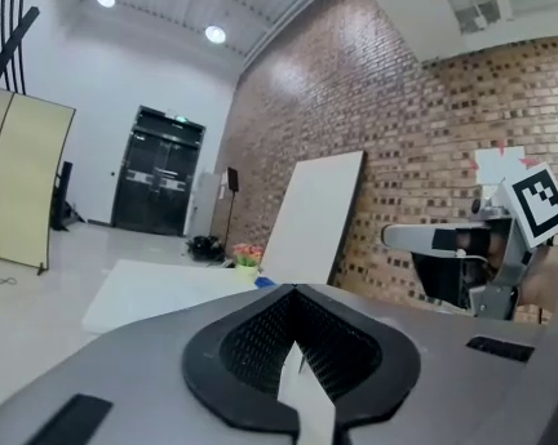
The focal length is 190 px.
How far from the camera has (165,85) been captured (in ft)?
13.941

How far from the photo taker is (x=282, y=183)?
2.472 meters

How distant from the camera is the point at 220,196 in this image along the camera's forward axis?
15.053 feet

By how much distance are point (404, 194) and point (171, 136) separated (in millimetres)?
5710

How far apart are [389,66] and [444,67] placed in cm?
54.0

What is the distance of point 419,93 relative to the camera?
1.072 metres

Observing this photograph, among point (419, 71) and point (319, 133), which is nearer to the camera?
point (419, 71)

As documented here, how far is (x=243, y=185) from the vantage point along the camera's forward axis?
3.522m

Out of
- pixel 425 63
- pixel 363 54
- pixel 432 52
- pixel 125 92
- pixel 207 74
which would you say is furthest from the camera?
pixel 207 74

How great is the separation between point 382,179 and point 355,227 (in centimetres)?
44.1

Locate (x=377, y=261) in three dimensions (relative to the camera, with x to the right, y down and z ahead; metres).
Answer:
(0.718, 0.302, 1.345)

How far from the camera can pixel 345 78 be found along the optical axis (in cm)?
169.3

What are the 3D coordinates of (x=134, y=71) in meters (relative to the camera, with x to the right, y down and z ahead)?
(-4.027, -3.879, 3.680)

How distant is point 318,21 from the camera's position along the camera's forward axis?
2184mm

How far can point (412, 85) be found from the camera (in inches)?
43.54

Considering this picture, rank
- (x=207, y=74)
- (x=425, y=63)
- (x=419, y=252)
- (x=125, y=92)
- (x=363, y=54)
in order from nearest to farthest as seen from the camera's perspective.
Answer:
(x=419, y=252)
(x=425, y=63)
(x=363, y=54)
(x=125, y=92)
(x=207, y=74)

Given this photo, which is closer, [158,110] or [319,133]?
[319,133]

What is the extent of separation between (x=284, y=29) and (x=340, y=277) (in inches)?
203.96

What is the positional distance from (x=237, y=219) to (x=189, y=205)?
8.656 ft

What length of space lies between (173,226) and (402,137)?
5.658m

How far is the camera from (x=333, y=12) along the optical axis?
74.26 inches

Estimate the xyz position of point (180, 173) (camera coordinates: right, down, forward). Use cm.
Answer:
(-280.6, -131.3, 510.5)

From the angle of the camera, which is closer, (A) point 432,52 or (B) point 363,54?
(A) point 432,52
